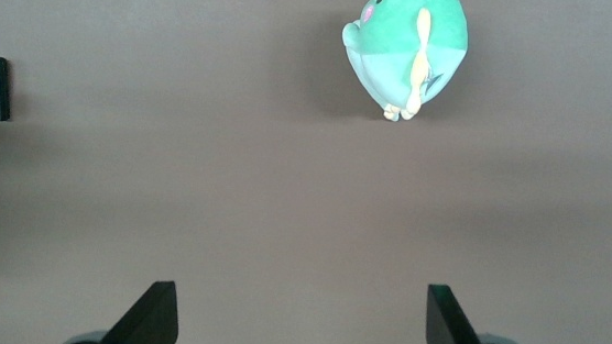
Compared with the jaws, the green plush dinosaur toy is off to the right.
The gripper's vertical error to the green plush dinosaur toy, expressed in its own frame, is 123 millimeters up.
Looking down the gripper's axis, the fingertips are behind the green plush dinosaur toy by 234 millimeters.
